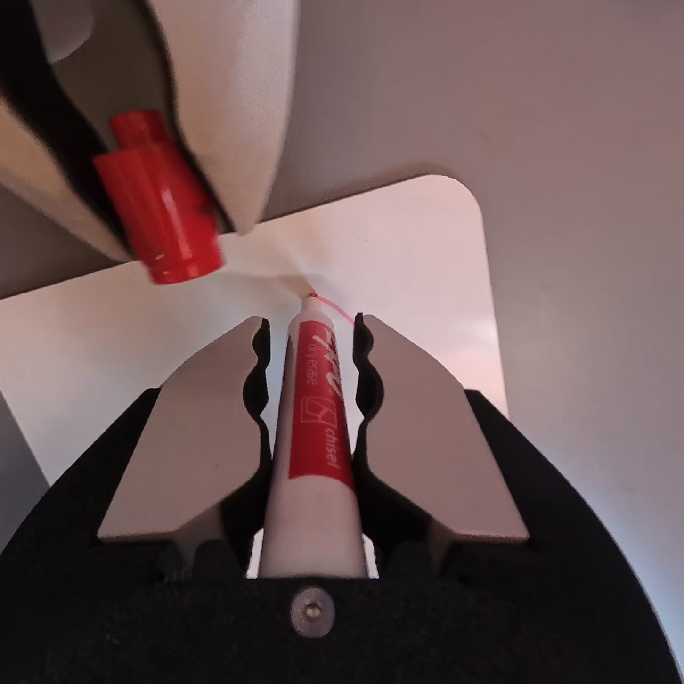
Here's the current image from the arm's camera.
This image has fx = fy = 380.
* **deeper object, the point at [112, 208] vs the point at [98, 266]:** The point at [98, 266]
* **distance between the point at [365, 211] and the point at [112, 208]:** 10.4 cm
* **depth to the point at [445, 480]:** 7.3 cm
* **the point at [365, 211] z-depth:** 15.4 cm
